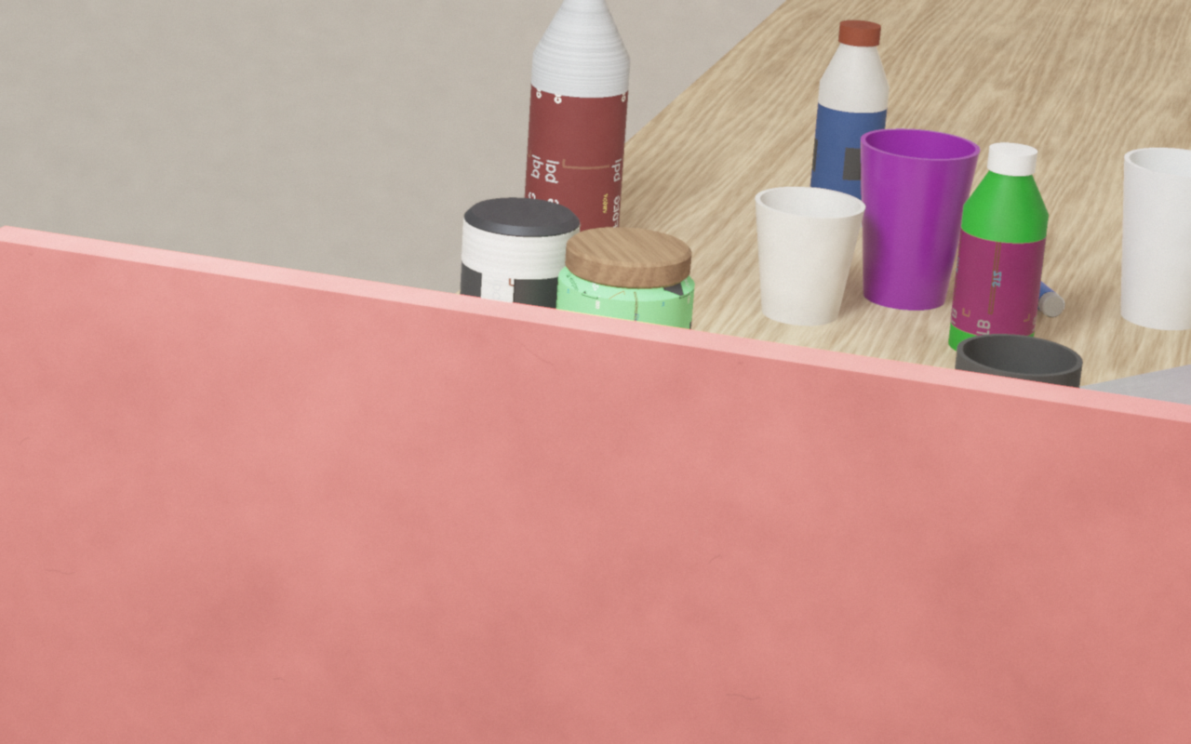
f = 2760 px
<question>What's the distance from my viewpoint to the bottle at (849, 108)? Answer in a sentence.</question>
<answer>The image puts the bottle at (849, 108) at a depth of 198 cm.</answer>
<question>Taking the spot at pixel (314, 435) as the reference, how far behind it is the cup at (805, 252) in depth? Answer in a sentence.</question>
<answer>The cup at (805, 252) is farther from the camera than the spot at pixel (314, 435) by 61 cm.</answer>
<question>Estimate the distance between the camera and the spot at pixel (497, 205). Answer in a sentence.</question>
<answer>The spot at pixel (497, 205) appears at a camera distance of 157 cm.</answer>
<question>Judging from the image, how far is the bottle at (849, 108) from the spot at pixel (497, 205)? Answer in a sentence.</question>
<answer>The direct distance between the bottle at (849, 108) and the spot at pixel (497, 205) works out to 48 cm.</answer>
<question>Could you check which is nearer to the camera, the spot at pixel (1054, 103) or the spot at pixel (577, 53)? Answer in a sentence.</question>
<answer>Measured from the camera, the closer of the spot at pixel (1054, 103) and the spot at pixel (577, 53) is the spot at pixel (577, 53).</answer>
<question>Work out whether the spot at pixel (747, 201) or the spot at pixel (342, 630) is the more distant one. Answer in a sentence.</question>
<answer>Of the spot at pixel (747, 201) and the spot at pixel (342, 630), the one farther from the camera is the spot at pixel (747, 201).</answer>
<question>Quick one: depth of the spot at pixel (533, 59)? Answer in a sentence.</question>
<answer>From the viewpoint of this photo, the spot at pixel (533, 59) is 185 cm away.</answer>
